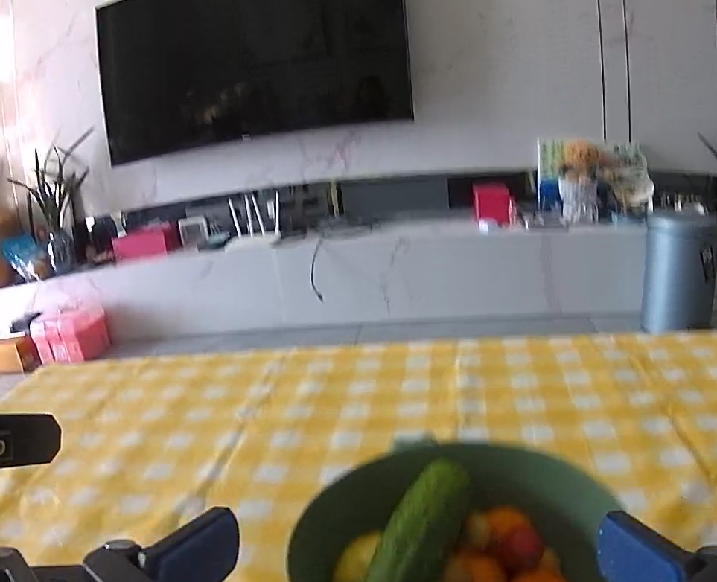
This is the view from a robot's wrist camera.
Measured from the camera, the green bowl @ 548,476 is 34 cm away.
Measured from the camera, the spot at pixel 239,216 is 218 cm away.
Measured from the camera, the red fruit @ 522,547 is 30 cm away.
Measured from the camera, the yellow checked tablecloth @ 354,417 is 58 cm away.
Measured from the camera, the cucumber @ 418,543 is 26 cm away.
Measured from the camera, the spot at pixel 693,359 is 61 cm away.
